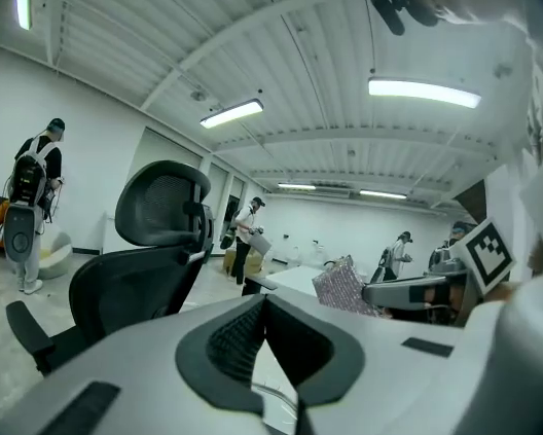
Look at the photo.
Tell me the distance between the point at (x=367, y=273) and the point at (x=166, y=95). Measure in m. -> It's about 6.10 metres.
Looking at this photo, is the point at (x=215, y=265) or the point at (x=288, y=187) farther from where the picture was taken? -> It would be the point at (x=288, y=187).
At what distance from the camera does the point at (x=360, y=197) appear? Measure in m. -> I'd estimate 4.30 metres.
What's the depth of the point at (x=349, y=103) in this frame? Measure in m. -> Somewhere near 1.69 metres.
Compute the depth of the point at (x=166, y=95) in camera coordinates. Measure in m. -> That's 1.90 metres.
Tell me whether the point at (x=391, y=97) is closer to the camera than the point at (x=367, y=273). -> yes
